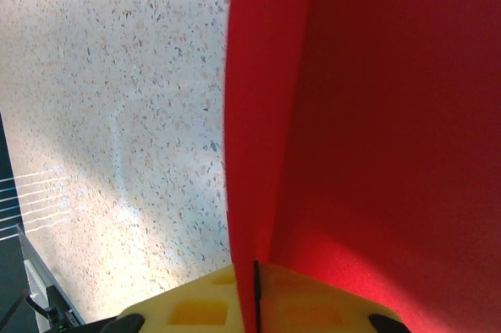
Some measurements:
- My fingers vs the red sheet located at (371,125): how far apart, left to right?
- Right: 3.0 cm.
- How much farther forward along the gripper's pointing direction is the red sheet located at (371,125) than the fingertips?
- 1.2 cm.
